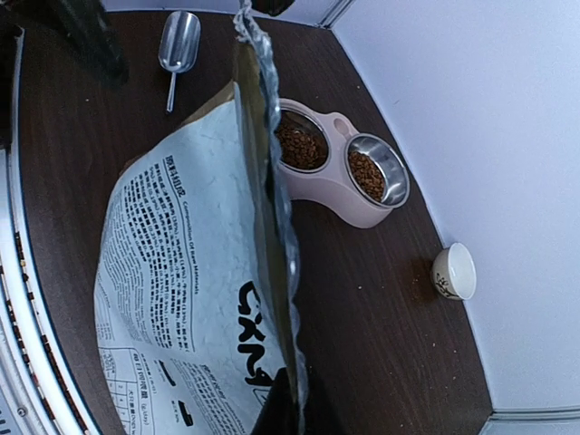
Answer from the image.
Estimate the distance from the camera to the brown dry kibble pellets at (302,148). I need it in inches. Tell me briefly.
I'd estimate 17.8 inches.

Which of the two, the surface at (178,122) or the pink plastic double-bowl feeder at (337,204), is further from the camera? Tell me briefly.
It would be the pink plastic double-bowl feeder at (337,204).

the depth at the surface at (514,400), in inches? Tell me briefly.
I'd estimate 22.0 inches.

Report the depth value at the surface at (304,297). I need it in inches. Tell me briefly.
The surface at (304,297) sits about 16.3 inches away.

